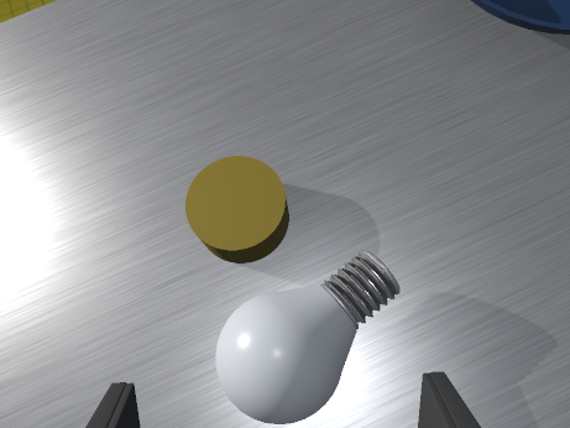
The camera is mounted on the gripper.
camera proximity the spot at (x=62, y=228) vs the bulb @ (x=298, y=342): the bulb @ (x=298, y=342)
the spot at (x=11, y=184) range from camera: 27.8 centimeters
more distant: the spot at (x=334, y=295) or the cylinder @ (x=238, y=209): the cylinder @ (x=238, y=209)
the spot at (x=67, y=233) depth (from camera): 26.5 centimeters
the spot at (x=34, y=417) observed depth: 23.3 centimeters
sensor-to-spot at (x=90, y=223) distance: 26.6 centimeters
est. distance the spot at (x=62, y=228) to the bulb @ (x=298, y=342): 15.6 centimeters
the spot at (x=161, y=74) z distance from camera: 29.5 centimeters
